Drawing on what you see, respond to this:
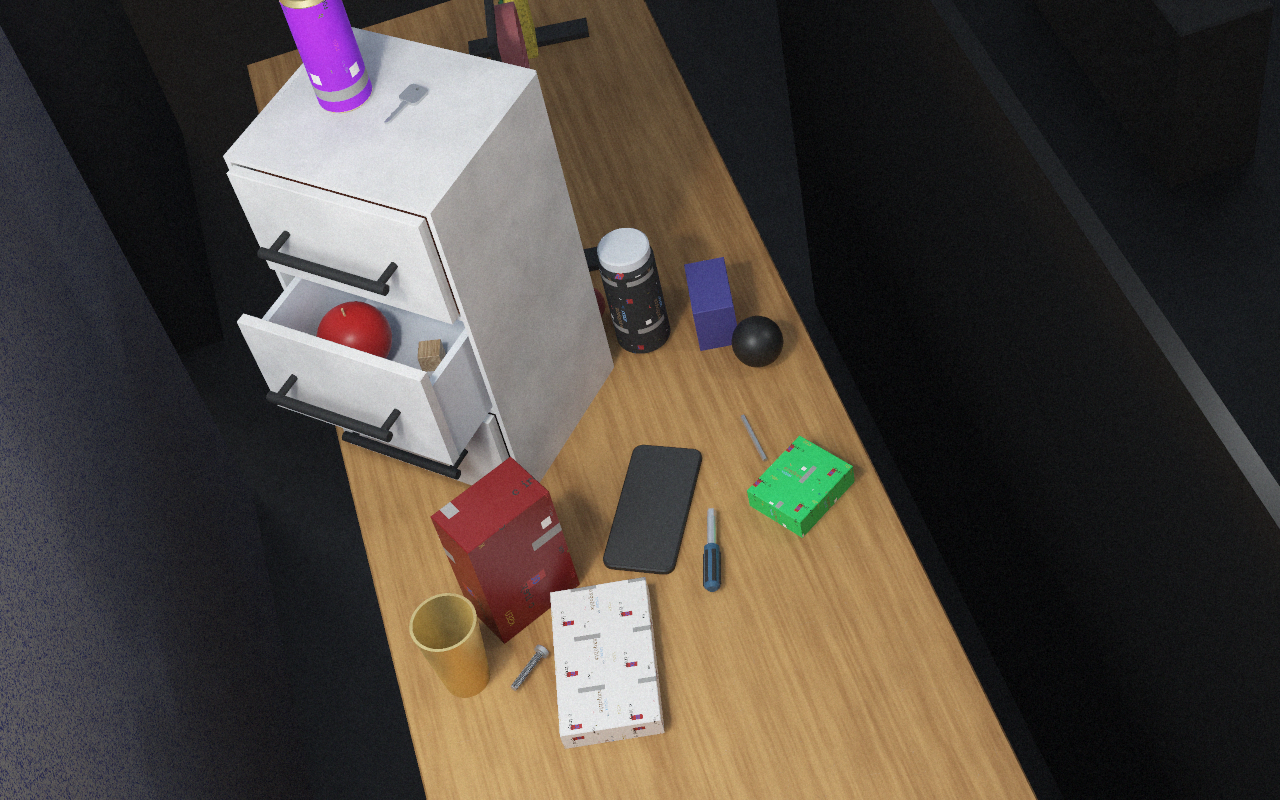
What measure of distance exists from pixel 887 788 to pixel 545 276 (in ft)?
1.982

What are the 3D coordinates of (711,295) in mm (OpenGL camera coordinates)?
(78, 115, -2045)

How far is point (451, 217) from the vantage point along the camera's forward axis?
1.691 m

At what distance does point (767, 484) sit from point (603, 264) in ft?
0.975

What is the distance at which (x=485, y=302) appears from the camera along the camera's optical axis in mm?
1789

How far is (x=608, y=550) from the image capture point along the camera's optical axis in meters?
1.920

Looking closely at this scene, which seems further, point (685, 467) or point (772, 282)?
point (772, 282)

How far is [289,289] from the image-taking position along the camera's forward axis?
187.8 cm

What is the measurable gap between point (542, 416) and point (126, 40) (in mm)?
1836

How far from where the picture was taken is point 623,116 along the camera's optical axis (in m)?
2.347

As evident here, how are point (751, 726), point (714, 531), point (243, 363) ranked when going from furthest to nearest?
point (243, 363), point (714, 531), point (751, 726)

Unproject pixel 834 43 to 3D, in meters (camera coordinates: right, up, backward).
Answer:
(0.256, 0.469, -2.456)

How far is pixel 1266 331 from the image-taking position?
3049 millimetres

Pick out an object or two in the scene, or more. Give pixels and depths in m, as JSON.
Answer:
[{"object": "block", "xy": [430, 354], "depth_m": 1.905}, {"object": "box", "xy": [801, 486], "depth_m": 1.907}]

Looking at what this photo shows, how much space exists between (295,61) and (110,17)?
0.977 metres

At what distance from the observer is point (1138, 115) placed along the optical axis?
3.303m

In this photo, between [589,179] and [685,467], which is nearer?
[685,467]

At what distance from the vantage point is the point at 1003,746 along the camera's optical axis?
1720 millimetres
